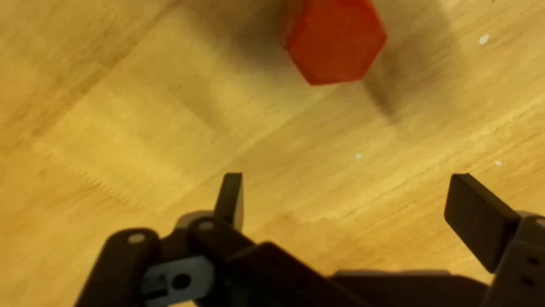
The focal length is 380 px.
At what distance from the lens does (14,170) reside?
0.664ft

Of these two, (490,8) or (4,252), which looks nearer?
(490,8)

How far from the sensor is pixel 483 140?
0.214 metres

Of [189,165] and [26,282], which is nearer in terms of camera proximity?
[189,165]

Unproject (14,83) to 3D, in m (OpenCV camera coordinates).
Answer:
(-0.114, -0.031, 0.171)

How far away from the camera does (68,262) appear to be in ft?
0.840

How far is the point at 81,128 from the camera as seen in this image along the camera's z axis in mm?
188

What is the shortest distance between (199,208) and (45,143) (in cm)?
8.8

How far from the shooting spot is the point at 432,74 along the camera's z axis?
184mm

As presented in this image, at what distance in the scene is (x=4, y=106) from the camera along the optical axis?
0.177 metres

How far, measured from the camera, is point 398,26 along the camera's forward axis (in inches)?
6.57

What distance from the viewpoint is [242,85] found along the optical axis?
180 mm

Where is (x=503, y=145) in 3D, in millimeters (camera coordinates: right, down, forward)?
(134, -5, 218)

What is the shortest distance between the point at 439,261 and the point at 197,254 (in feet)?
0.791

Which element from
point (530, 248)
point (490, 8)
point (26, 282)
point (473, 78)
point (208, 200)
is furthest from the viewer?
point (26, 282)

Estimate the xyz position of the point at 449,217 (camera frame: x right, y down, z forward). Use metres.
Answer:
(0.075, 0.027, 0.158)

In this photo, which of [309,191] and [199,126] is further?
[309,191]

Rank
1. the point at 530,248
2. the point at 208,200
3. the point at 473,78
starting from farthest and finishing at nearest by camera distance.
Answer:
the point at 208,200 → the point at 473,78 → the point at 530,248

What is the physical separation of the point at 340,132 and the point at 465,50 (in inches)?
2.78

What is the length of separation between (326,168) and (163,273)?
0.423 ft

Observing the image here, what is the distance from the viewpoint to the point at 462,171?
0.229 meters

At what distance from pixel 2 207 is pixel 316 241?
0.191 meters

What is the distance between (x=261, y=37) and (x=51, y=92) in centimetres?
9.9
